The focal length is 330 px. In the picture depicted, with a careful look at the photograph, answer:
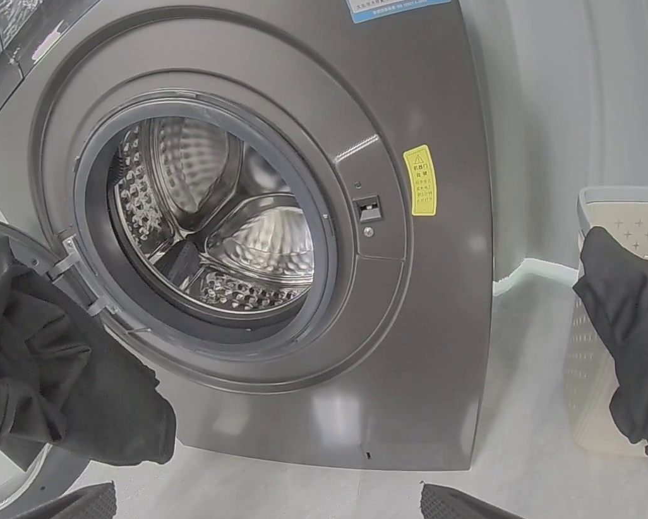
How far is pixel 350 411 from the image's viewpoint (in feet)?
1.385

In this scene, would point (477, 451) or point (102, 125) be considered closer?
point (102, 125)

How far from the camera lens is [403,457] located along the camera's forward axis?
0.462 meters

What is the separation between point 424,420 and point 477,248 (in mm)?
253

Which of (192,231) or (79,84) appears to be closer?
(79,84)

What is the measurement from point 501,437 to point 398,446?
0.716 ft

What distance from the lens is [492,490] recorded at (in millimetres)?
429

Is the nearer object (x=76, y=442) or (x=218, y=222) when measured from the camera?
(x=76, y=442)

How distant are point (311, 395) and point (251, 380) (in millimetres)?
88

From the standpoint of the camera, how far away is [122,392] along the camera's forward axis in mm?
217

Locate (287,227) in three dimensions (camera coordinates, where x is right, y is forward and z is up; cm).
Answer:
(-7.0, 64.6, 6.4)

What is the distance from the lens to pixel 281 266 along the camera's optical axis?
2.174 ft

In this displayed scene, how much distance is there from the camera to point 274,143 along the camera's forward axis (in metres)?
0.268

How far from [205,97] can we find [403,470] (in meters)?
0.591

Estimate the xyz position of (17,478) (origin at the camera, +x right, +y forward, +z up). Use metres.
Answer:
(-0.425, 0.263, -0.295)

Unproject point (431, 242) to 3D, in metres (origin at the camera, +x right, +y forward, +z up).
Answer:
(0.092, 0.284, 0.016)

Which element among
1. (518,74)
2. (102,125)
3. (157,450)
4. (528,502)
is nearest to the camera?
(157,450)

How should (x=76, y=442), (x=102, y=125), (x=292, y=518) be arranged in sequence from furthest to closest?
(x=292, y=518) → (x=102, y=125) → (x=76, y=442)

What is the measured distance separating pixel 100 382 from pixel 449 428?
1.395ft

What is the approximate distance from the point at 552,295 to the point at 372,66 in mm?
816

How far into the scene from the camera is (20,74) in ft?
0.782

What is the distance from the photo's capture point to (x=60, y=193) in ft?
1.088

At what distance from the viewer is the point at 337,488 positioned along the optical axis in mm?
495
